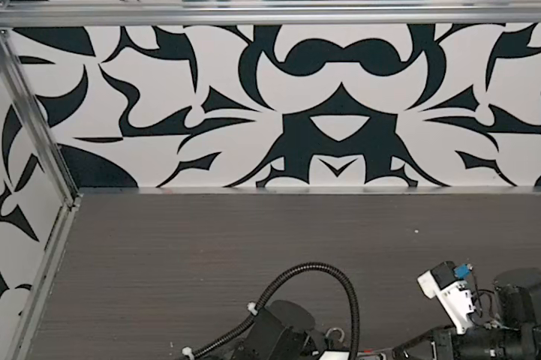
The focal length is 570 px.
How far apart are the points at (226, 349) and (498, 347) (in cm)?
32.3
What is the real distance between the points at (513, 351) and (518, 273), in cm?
9.2
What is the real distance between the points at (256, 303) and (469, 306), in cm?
27.3
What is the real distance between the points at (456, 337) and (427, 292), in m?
0.070
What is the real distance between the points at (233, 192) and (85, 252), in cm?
33.8
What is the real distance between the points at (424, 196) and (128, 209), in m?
0.661
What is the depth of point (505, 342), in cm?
66.9
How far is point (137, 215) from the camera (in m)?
1.276
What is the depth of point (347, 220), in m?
1.254
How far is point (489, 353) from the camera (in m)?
0.676
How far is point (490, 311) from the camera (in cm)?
69.4
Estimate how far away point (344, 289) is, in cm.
63.3
